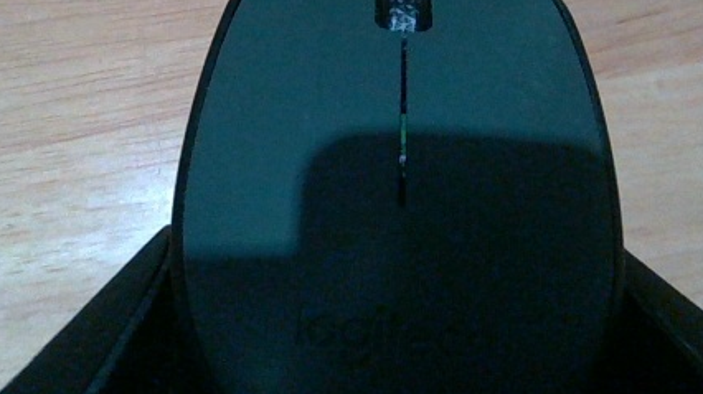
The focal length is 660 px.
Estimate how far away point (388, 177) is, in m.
0.079
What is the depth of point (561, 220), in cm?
7.8
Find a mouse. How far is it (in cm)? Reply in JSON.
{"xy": [396, 223], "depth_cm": 7.7}
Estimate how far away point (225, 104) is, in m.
0.085
